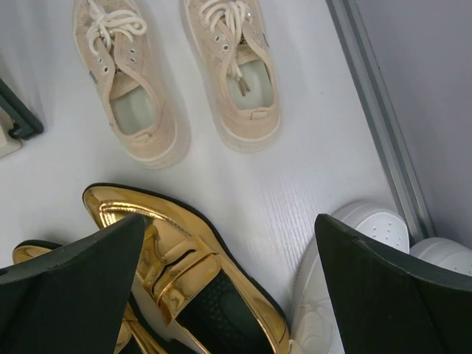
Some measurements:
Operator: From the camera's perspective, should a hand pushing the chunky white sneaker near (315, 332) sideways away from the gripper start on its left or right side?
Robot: left
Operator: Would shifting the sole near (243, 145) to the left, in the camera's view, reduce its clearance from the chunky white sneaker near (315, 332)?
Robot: no
